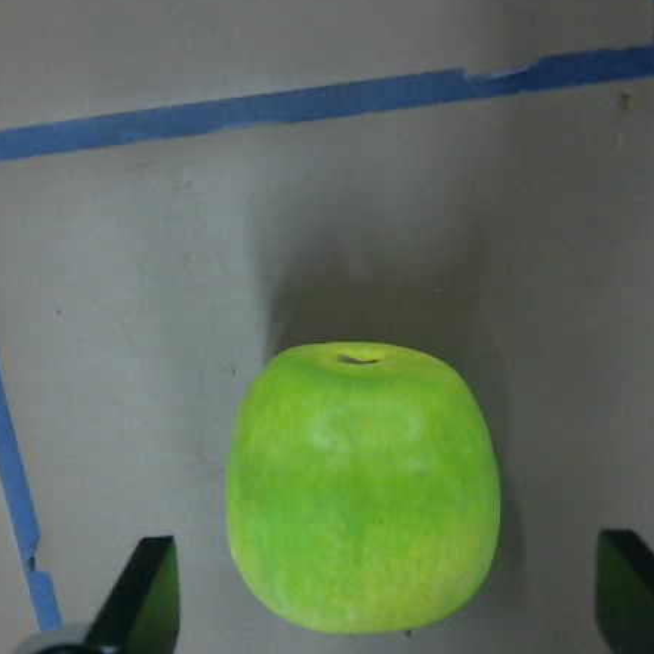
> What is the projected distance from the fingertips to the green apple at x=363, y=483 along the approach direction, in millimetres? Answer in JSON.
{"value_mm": 12}
